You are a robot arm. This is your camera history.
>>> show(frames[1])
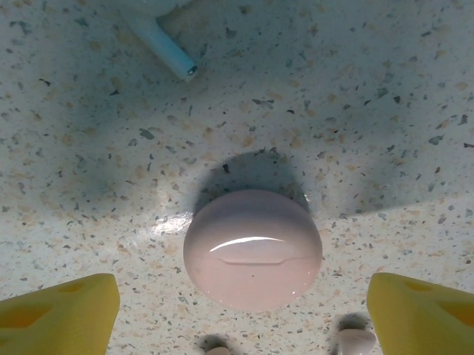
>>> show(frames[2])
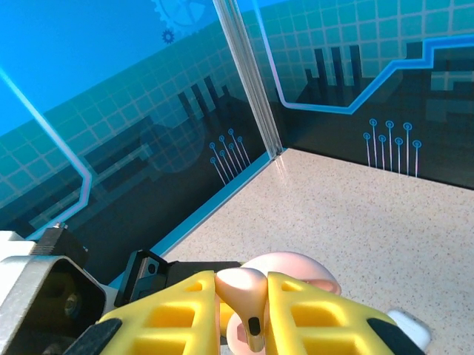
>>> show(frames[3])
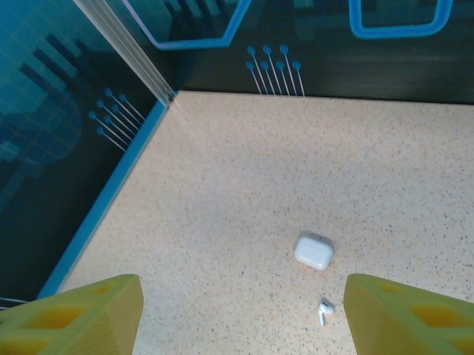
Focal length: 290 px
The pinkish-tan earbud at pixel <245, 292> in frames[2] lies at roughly 8.0 cm from the camera.
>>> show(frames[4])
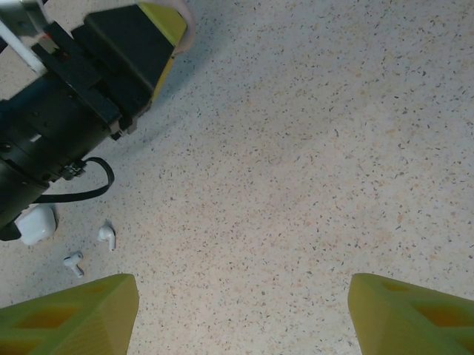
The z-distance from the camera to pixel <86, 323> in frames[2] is 12.1 cm.
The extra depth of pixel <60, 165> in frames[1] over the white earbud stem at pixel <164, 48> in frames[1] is 2.3 cm.
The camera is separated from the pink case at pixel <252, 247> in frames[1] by 9.3 cm.
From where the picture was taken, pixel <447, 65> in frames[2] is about 47.7 cm away.
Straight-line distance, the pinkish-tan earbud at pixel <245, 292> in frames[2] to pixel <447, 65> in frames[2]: 57.1 cm.
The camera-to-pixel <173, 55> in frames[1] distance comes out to 8.1 cm.
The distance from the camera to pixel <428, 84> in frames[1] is 8.9 cm.
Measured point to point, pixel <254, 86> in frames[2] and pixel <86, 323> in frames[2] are 79.6 cm apart.
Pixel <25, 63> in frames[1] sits 8.8 cm from the camera.
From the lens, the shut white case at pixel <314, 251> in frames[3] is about 46.2 cm away.
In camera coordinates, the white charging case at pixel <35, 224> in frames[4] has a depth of 39.3 cm.
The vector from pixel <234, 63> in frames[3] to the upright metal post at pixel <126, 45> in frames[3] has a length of 29.2 cm.
